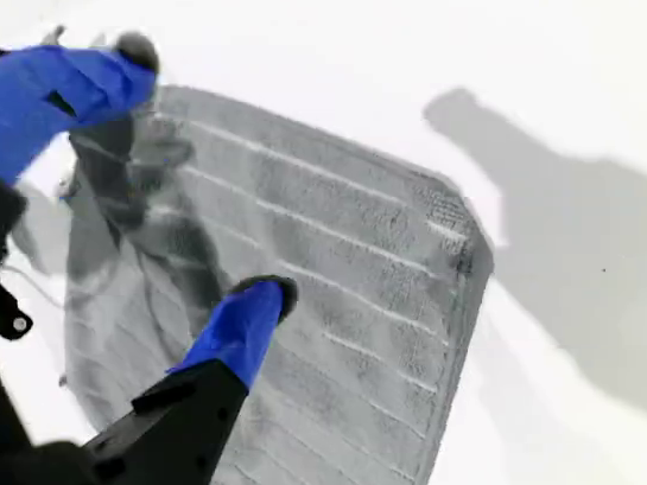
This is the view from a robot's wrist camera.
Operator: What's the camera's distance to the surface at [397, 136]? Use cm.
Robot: 21.5
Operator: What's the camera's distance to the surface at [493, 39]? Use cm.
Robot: 19.0
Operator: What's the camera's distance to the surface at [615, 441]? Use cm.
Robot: 20.0
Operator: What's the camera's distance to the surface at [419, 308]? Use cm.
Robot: 22.2
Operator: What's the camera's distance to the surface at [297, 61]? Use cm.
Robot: 22.2
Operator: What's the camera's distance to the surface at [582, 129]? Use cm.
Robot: 18.2
